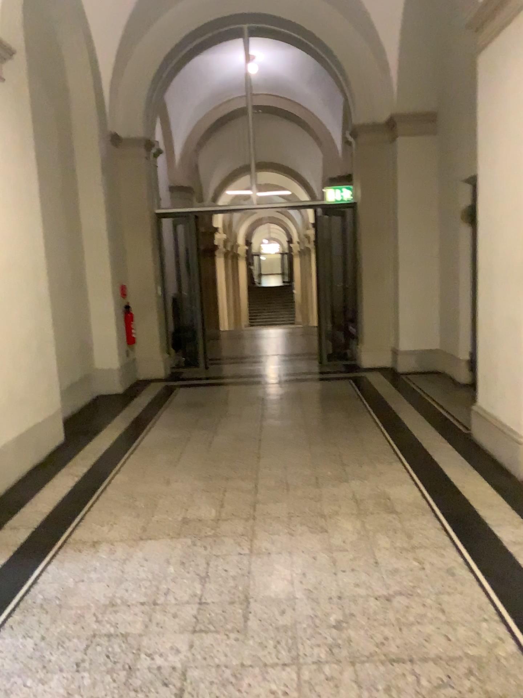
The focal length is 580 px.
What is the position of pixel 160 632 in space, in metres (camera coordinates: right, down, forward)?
(-0.40, 1.12, 2.28)

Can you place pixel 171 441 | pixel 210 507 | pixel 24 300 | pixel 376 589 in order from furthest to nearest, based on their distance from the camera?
pixel 171 441 → pixel 24 300 → pixel 210 507 → pixel 376 589

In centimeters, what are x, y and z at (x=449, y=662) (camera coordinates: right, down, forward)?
(66, 111, 204)

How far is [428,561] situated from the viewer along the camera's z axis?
8.87 ft

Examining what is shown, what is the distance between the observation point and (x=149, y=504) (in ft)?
11.5

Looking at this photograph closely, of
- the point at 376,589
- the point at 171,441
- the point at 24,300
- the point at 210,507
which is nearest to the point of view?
the point at 376,589

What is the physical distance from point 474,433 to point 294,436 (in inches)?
54.5

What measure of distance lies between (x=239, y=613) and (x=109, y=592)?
2.06 ft

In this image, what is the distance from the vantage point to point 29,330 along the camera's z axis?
4.43 meters

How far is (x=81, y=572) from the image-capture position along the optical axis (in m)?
2.75

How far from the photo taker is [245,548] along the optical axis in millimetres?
2918

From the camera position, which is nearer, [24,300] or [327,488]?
[327,488]

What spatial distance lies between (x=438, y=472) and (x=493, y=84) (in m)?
2.57

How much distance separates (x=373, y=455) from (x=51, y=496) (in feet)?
7.26

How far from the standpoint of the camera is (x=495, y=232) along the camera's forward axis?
3.89 metres

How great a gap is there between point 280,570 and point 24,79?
13.1 feet

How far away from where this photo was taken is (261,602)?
2.44m

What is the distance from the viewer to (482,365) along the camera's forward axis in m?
4.18

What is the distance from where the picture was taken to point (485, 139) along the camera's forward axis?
13.1ft

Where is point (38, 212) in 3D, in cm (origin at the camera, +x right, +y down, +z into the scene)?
(-178, -106, 458)

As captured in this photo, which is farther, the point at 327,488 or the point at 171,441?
the point at 171,441

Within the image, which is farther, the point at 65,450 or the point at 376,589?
the point at 65,450

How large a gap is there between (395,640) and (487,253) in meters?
2.77
